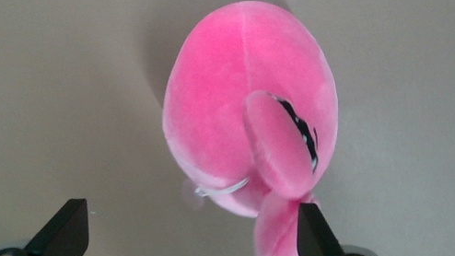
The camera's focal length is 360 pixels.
Query: Give the sideways, vertical and forward/back distances from the fingertips to the pink toy at pixel 250,110.
A. 29 millimeters to the left, 48 millimeters down, 38 millimeters forward
B. 29 millimeters to the right, 48 millimeters down, 38 millimeters forward
C. 29 millimeters to the left, 48 millimeters up, 38 millimeters forward
D. 29 millimeters to the right, 48 millimeters up, 38 millimeters forward
Result: D. 29 millimeters to the right, 48 millimeters up, 38 millimeters forward
